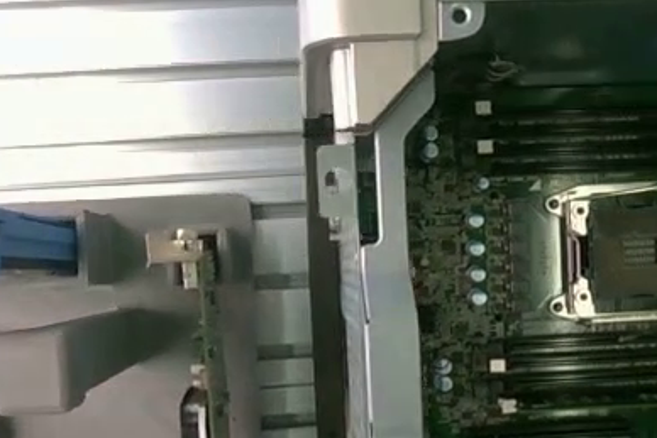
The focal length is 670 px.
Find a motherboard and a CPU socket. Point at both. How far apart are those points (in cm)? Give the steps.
Motherboard: pixel (644, 279), depth ≈ 36.2 cm
CPU socket: pixel (635, 237), depth ≈ 36.2 cm
Offset in the image plane ≈ 2.4 cm
Depth offset = 36.2 - 36.2 = 0.0 cm
Distance = √(offset in the image plane² + depth offset²) = √(2.4² + 0.0²) = 2.4 cm
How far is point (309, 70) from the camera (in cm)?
24.0
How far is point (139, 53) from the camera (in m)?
0.370
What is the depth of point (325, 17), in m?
0.209
